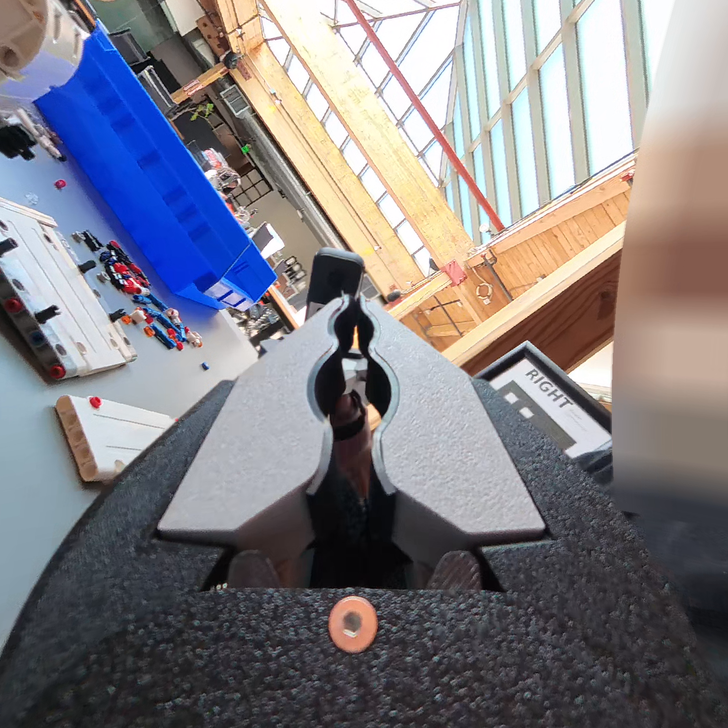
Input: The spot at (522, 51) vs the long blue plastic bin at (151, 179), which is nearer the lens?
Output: In the depth comparison of the spot at (522, 51) and the long blue plastic bin at (151, 179), the closer one is the long blue plastic bin at (151, 179).
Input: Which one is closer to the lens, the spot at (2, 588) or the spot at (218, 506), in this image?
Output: Comparing how far the spot at (2, 588) and the spot at (218, 506) are from the camera, the nearer is the spot at (218, 506).
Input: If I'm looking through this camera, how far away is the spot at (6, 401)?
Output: The estimated depth of the spot at (6, 401) from the camera is 0.143 metres.
